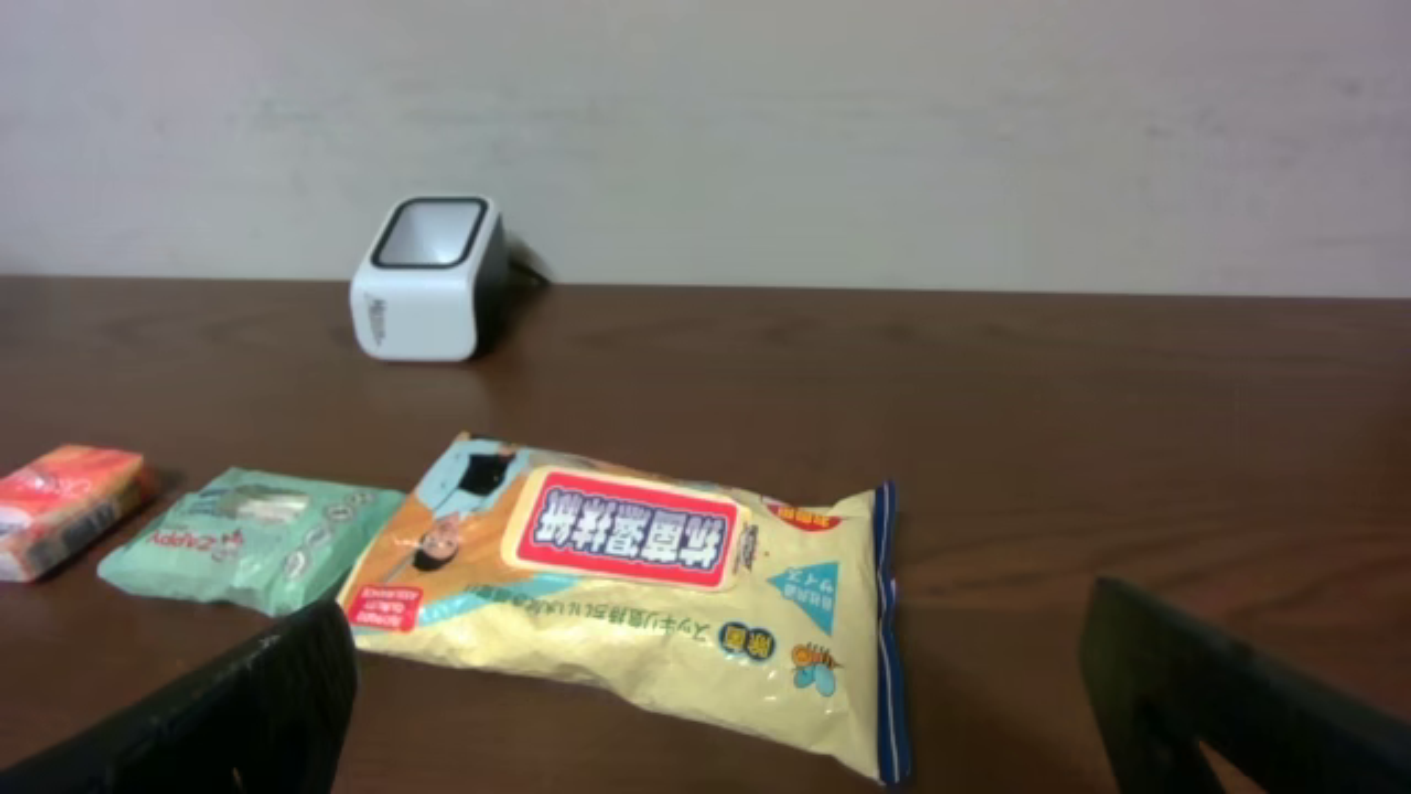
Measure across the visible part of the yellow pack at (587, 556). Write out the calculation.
Physical size ≈ 19.8 cm
Opposite edges: (403, 509), (892, 634)
Size in the image = √((892 − 403)² + (634 − 509)²) = 505 px
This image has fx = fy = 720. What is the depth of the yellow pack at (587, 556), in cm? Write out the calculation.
Distance = focal length × physical size ÷ size in the image = 720 × 19.8 ÷ 505 = 28.2 cm
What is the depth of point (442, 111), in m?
0.546
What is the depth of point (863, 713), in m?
0.230
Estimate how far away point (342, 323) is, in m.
0.557
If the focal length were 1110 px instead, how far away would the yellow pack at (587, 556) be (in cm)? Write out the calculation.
Distance = focal length × physical size ÷ size in the image = 1110 × 19.8 ÷ 505 = 43.5 cm
